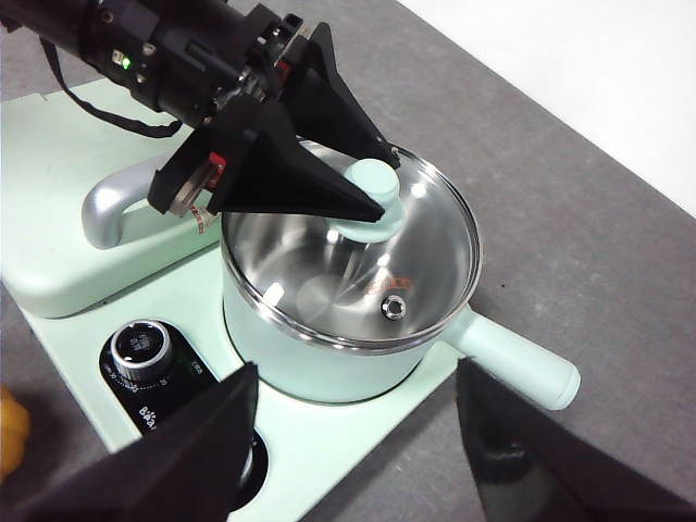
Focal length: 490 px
**Are my fingertips within 17 inches of the lid located at 359,255? Answer yes or no.**
Yes.

